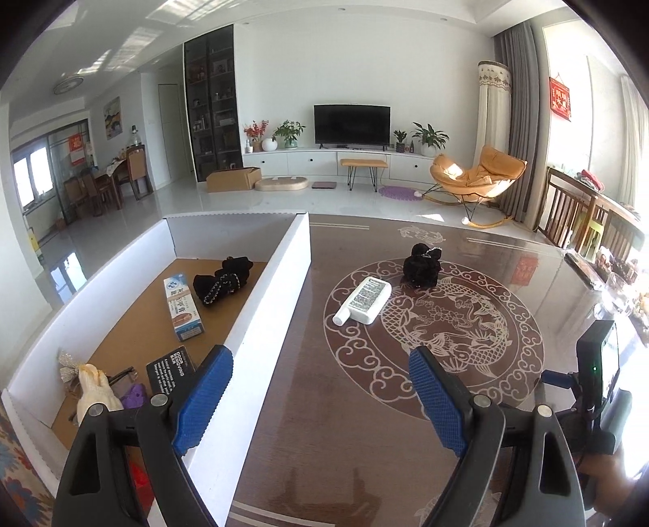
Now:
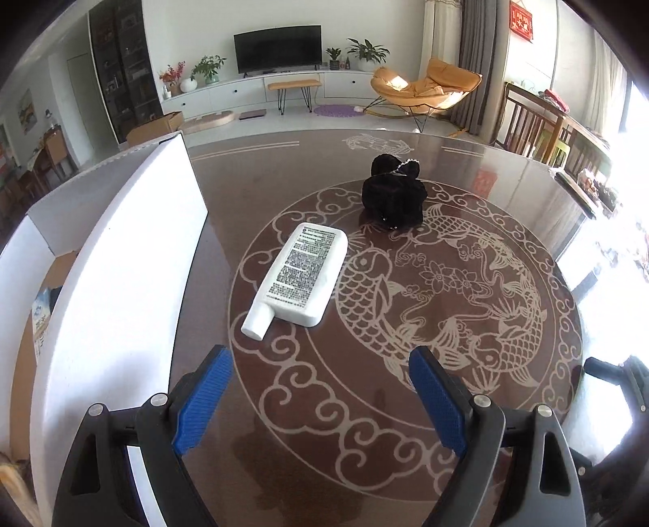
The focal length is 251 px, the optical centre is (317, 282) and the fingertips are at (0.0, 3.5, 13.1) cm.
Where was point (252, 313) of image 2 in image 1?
[339, 312]
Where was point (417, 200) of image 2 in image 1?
[434, 273]
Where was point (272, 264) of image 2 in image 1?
[351, 294]
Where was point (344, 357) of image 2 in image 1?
[382, 340]
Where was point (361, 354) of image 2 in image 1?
[390, 340]
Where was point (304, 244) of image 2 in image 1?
[369, 286]
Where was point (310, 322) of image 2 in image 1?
[368, 321]
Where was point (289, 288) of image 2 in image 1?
[359, 304]
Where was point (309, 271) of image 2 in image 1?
[370, 298]
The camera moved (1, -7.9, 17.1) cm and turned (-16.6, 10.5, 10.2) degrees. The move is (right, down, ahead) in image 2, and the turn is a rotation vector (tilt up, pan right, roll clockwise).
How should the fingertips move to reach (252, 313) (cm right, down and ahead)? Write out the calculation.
Same point in image 1: (339, 312)
Lens distortion: small
Without the rotation = (339, 312) rotated by (16.6, -10.5, -10.2) degrees = (291, 239)
Parallax in y = 239 - 313 = -74 px
Pixels from centre = 239 - 282 = -43 px
Depth = (focal length × move down - pixels from centre × move ahead) / parallax = (251 × (-7.9) - (-43) × 17.1) / (-74) = (-1982.9 - (-735.3)) / (-74) = -1247.6 / (-74) = 16.9 cm
Right of the camera ≈ -4.5 cm
Down from the camera ≈ 2.2 cm
Offset = (right, down, depth) - fingertips = (-4.5, 2.2, 16.9) - (0.0, 3.5, 13.1) = (-4.5, -1.3, 3.8) cm
Between the fingers? no
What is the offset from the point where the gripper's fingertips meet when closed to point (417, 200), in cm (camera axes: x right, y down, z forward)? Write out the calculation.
Same point in image 1: (434, 273)
Lens distortion: too large to triangulate
Depth ≈ 21.8 cm
Right of the camera ≈ 9.5 cm
Down from the camera ≈ -7.8 cm
Offset = (right, down, depth) - fingertips = (9.5, -7.8, 21.8) - (0.0, 3.5, 13.1) = (9.5, -11.3, 8.7) cm
Between the fingers? no
